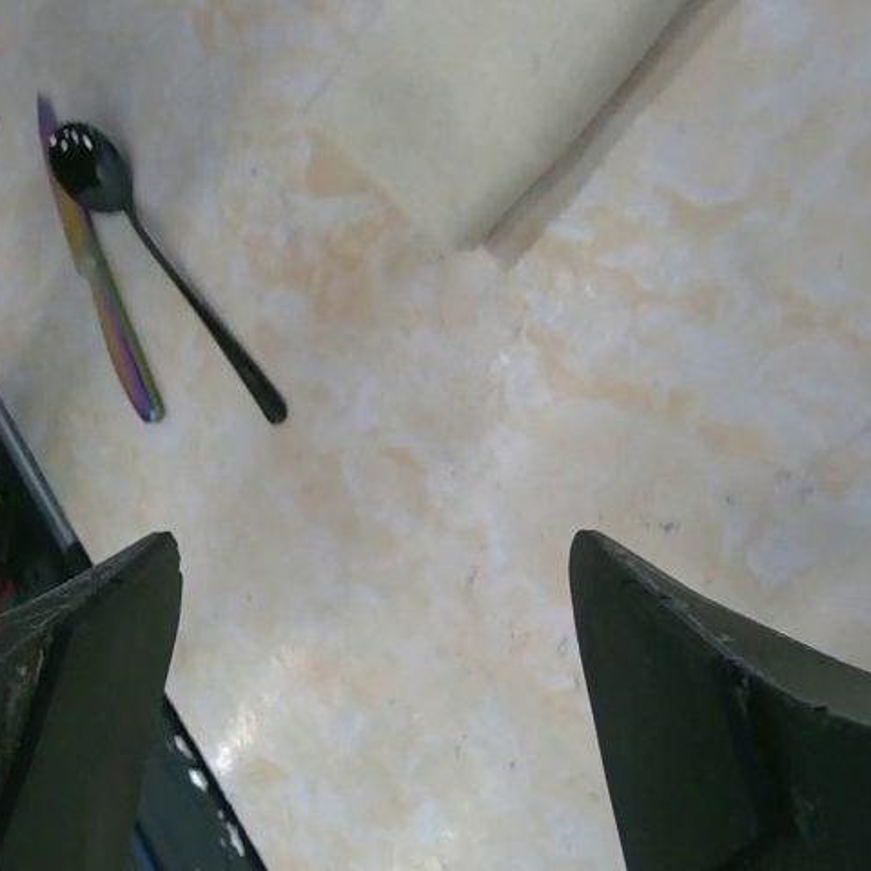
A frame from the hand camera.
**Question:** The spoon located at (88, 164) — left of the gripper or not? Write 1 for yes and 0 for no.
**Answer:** 1

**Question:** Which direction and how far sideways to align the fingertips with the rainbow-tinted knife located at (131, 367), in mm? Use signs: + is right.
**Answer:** -125

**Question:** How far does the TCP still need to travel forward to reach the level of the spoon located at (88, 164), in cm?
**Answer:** 27.6

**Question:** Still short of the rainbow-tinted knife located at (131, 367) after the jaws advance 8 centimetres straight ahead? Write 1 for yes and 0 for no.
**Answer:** 1

